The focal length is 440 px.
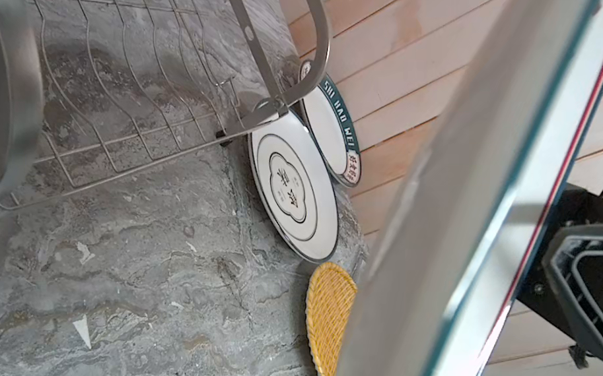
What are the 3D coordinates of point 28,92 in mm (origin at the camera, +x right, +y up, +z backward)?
(-84, 26, -143)

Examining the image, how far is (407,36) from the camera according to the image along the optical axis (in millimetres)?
771

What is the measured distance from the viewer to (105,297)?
0.29m

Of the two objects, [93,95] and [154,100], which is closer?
[93,95]

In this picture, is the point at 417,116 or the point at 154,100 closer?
the point at 154,100

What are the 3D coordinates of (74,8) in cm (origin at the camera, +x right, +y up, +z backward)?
(-17.6, 12.7, -37.0)

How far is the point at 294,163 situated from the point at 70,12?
0.990 feet

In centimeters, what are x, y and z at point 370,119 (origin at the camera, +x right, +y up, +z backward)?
(12.3, 10.7, -81.1)

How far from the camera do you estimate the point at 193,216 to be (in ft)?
1.32

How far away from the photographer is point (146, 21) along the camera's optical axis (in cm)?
44.3

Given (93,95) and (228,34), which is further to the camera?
(228,34)

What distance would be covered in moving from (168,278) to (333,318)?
263mm

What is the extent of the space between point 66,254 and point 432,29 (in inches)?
25.74

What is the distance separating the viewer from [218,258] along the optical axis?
0.41 meters

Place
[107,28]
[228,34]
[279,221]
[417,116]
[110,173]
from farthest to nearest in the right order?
[417,116], [228,34], [279,221], [107,28], [110,173]

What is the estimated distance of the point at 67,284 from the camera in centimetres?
27.7

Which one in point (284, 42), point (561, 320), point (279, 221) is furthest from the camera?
point (284, 42)

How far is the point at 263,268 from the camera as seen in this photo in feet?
1.53

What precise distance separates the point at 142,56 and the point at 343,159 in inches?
16.27

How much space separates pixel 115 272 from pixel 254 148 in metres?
0.23

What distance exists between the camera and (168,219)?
1.225 feet

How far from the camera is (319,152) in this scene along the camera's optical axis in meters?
0.65

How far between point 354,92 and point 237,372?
55.6cm
